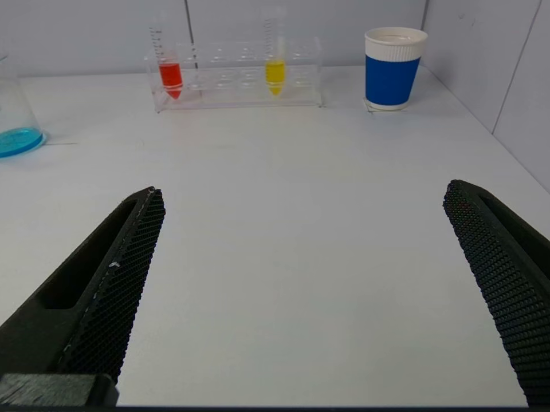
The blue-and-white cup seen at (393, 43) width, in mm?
63 mm
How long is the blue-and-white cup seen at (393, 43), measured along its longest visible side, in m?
0.107 m
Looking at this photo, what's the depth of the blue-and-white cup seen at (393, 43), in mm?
446 mm
